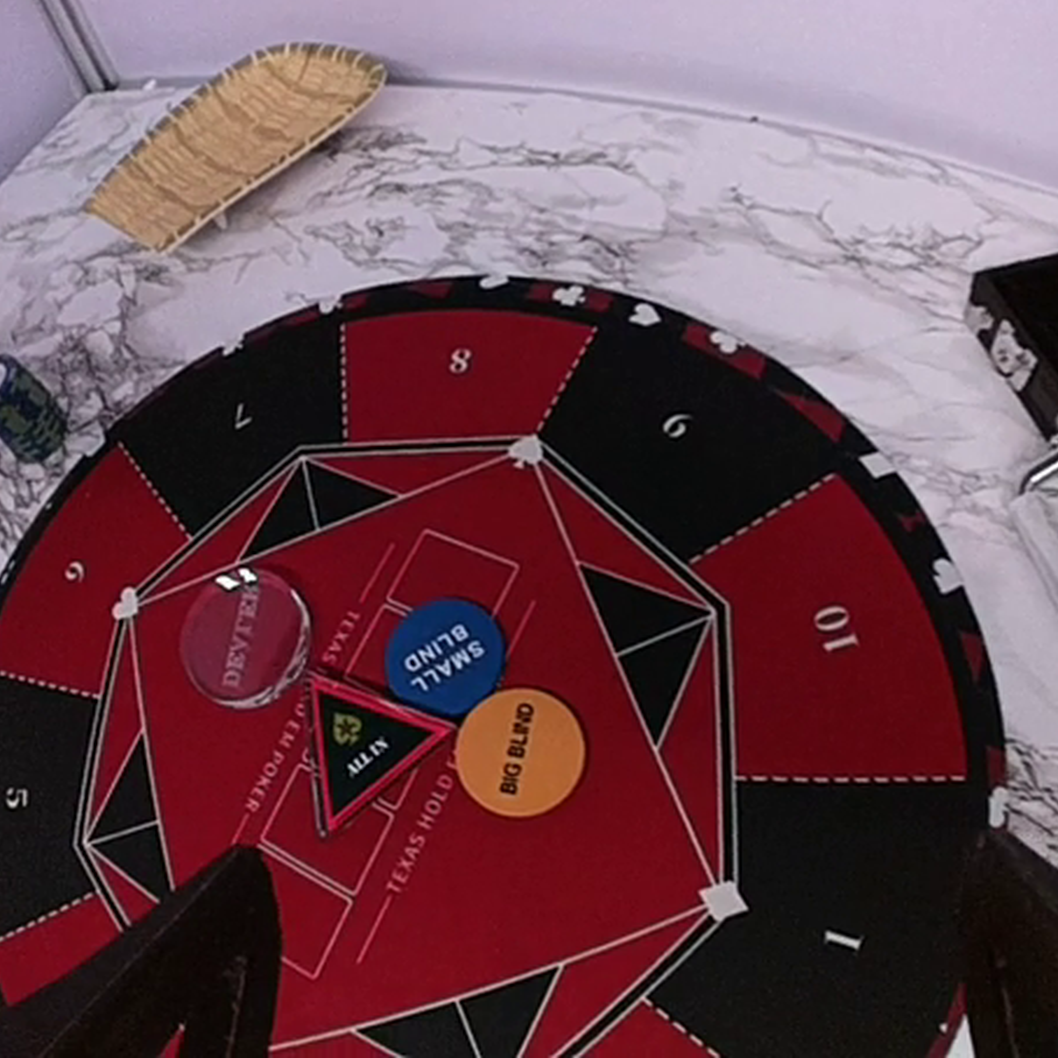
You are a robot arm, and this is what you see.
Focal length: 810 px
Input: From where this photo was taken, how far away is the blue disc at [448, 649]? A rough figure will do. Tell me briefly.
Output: Seen from the camera, the blue disc at [448, 649] lies at a depth of 31 cm.
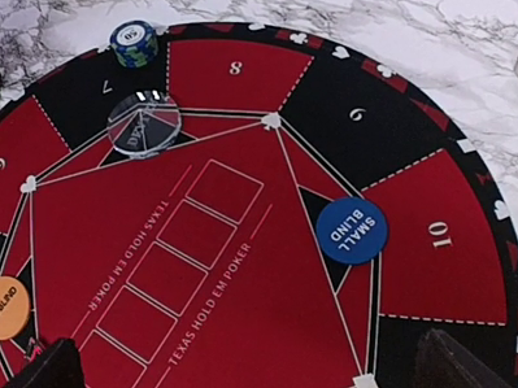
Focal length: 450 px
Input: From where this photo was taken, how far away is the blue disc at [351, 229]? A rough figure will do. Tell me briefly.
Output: Seen from the camera, the blue disc at [351, 229] lies at a depth of 29 cm.
